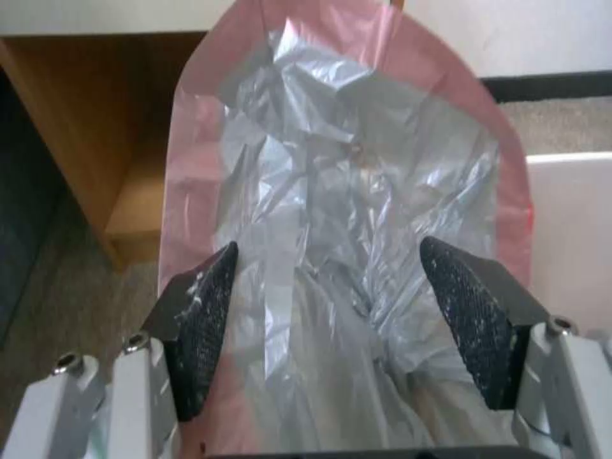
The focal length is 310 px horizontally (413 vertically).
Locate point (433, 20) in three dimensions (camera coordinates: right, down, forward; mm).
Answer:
(267, -334, 640)

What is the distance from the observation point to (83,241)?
50.2 centimetres

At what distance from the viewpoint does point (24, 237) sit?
451 mm

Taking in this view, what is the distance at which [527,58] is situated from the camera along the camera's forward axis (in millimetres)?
713

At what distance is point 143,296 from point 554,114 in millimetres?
891

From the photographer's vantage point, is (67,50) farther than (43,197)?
No

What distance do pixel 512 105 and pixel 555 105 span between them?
0.10 meters

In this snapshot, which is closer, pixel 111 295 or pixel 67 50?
pixel 67 50

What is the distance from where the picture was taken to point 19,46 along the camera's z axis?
0.986 feet

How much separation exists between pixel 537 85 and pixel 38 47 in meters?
0.94

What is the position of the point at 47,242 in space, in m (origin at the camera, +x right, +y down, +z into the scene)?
(-0.416, 0.010, 0.494)

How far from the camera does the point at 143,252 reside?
477mm

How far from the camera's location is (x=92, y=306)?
44.8 centimetres

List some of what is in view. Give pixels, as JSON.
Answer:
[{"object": "bag", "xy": [344, 160]}]

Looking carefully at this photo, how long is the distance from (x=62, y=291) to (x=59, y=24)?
11.95 inches

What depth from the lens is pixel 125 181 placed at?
48.6cm

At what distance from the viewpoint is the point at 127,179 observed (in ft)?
1.61

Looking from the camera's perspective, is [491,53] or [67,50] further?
[491,53]
